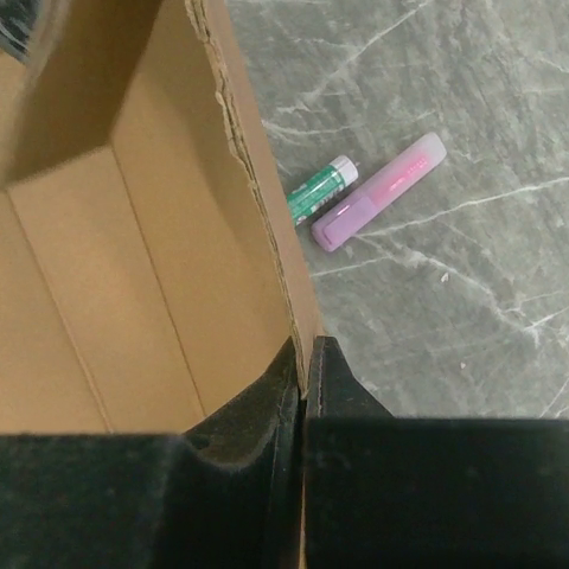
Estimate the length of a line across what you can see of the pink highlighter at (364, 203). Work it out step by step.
Real size ~ 11.8 cm
Endpoints: (317, 242), (440, 142)
Size in pixels = sqrt((440 - 317)**2 + (242 - 142)**2) = 159 px
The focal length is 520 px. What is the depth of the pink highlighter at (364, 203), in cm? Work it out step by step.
Distance from the camera = focal length * real size / size in pixels = 520 * 11.8 / 159 = 38.6 cm
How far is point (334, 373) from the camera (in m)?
0.108
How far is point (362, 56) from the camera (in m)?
0.360
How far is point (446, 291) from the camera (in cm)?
41.1
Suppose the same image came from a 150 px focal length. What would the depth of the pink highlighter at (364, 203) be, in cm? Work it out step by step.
Distance from the camera = focal length * real size / size in pixels = 150 * 11.8 / 159 = 11.1 cm
